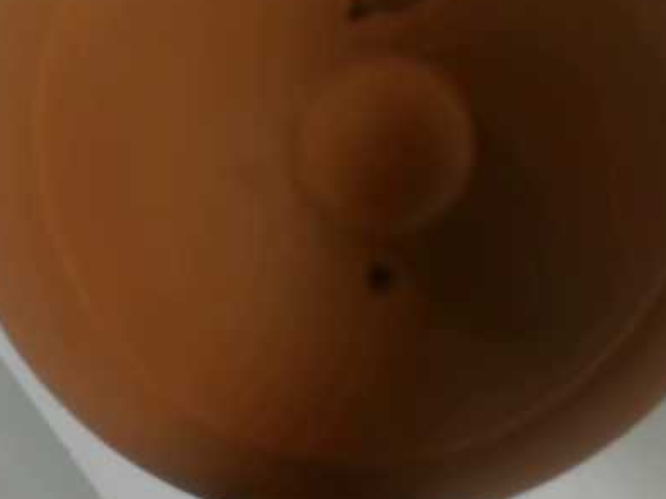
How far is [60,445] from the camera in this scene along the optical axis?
434 mm

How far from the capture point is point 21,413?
434 millimetres

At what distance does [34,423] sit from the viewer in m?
0.435

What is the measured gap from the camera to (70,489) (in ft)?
1.421
